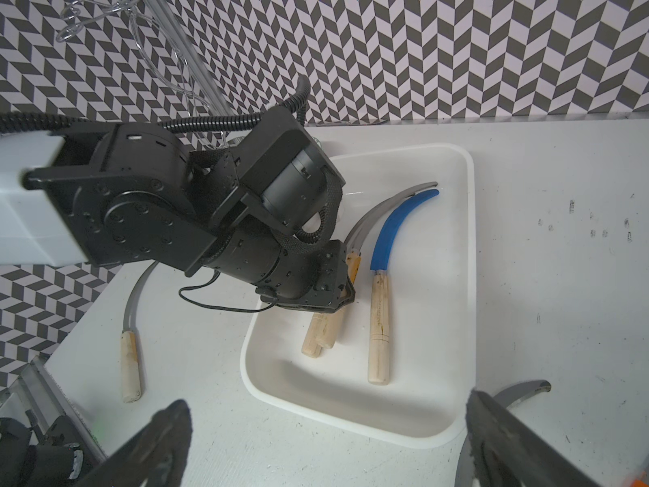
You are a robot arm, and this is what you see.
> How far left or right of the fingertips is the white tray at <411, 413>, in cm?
10.6 centimetres to the right
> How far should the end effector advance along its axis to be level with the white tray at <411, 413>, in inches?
4.9 inches
